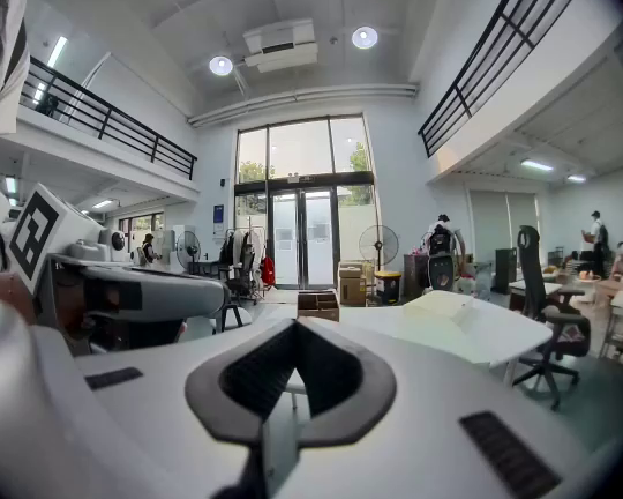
Q: What's the range from the camera to the spot at (x=400, y=288), in m? Roughly is fine. Tell me briefly.
A: 3.4 metres, roughly.
Q: What is the depth value of the spot at (x=167, y=213), in m? Roughly is fine. Tell me briefly.
A: 4.0 metres or so.
Q: What is the depth value of the spot at (x=187, y=230), in m? Roughly is fine. Answer in a sentence.
A: It's 3.7 metres away.
Q: How far into the scene is the spot at (x=294, y=270), counting from the camera, in m? Roughly is fine. Tell me briefly.
A: Roughly 4.0 metres.
Q: What's the z-distance of the spot at (x=375, y=164) from the camera, in m? Roughly is fine. Tell me briefly.
A: Approximately 3.5 metres.
Q: How far is the spot at (x=267, y=218) from me, looking through this camera, in m? Roughly is fine. Tell me briefly.
A: Around 4.0 metres.
Q: What's the depth of the spot at (x=200, y=229) in this frame, in m? Roughly is fine. Answer in a sentence.
A: The depth is 3.9 metres.
